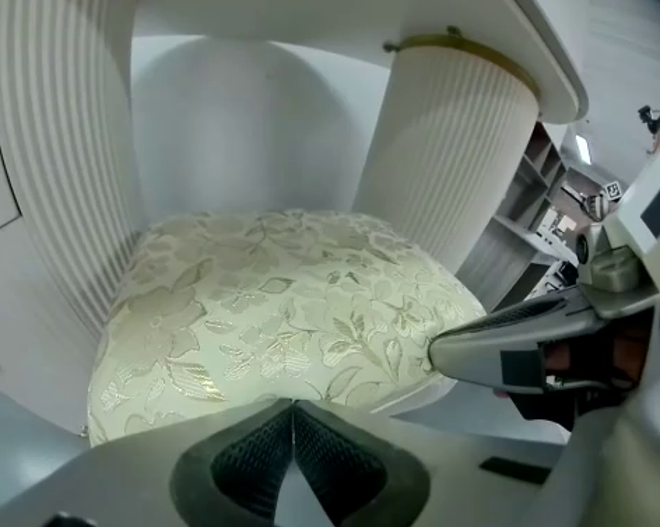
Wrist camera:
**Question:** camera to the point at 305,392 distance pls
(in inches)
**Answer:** The camera is 4.0in from the point at 305,392.

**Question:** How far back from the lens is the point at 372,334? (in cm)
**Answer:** Looks like 13.4cm.

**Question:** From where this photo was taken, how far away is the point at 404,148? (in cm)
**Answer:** Roughly 32.2cm.

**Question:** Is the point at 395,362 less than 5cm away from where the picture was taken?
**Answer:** No

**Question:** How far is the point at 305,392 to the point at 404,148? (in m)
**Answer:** My estimate is 0.360m.

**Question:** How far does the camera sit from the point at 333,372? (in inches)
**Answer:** I'd estimate 4.5in.

